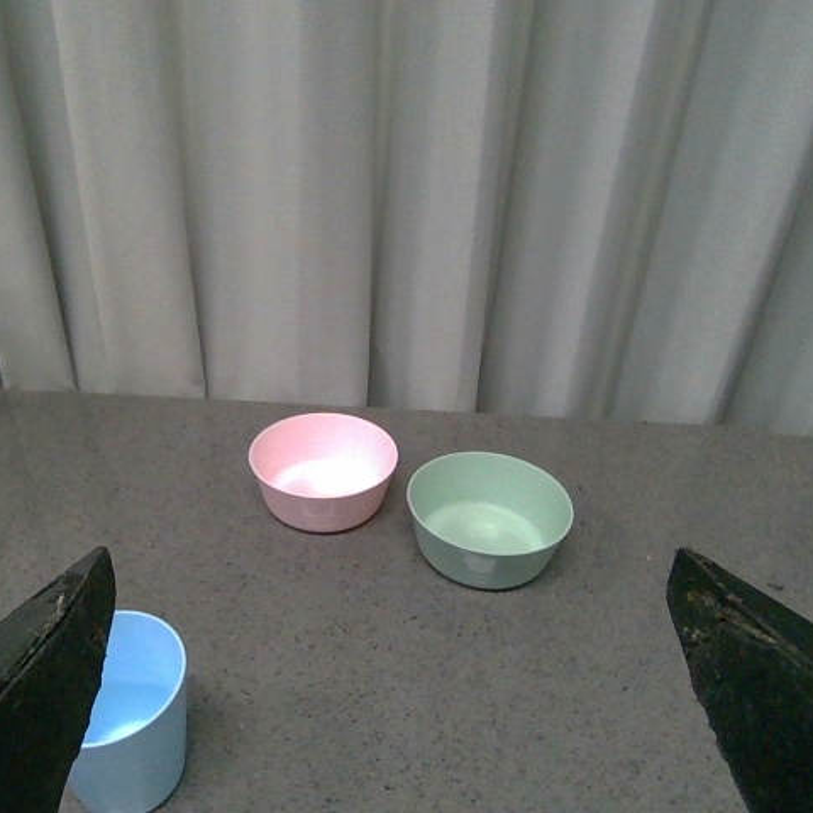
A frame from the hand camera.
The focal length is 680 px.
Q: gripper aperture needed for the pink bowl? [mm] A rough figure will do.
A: 112 millimeters
